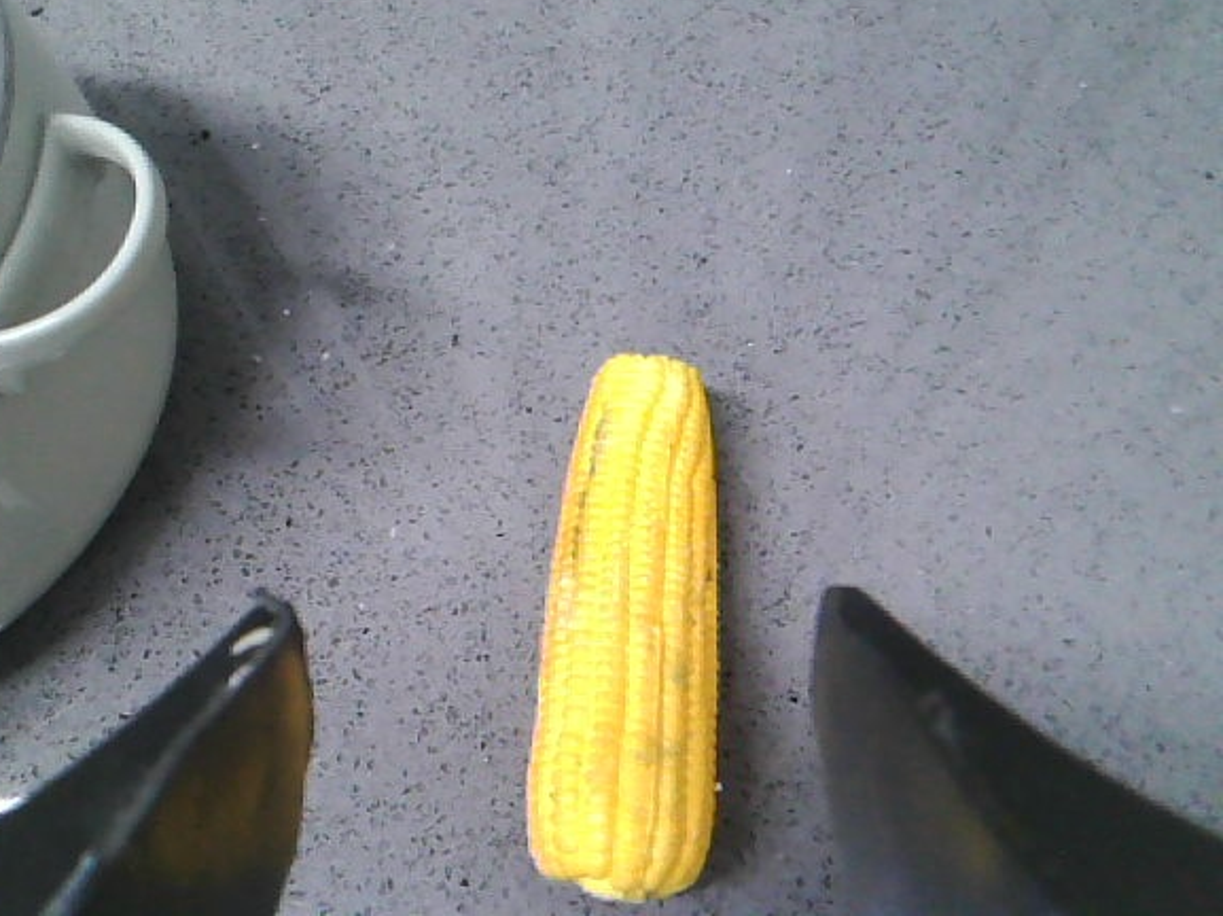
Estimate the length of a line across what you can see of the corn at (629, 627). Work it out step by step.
True size ≈ 4.9 cm
Edges: (546, 626), (718, 629)
Apparent size = √((718 − 546)² + (629 − 626)²) = 172 px
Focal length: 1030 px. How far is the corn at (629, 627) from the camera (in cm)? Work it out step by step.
Depth = focal length × true size / apparent size = 1030 × 4.9 / 172 = 29.3 cm
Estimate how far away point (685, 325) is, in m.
0.38
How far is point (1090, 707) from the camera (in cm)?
31.4
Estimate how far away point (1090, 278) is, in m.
0.38
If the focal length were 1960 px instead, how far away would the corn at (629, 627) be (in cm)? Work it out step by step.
Depth = focal length × true size / apparent size = 1960 × 4.9 / 172 = 55.8 cm
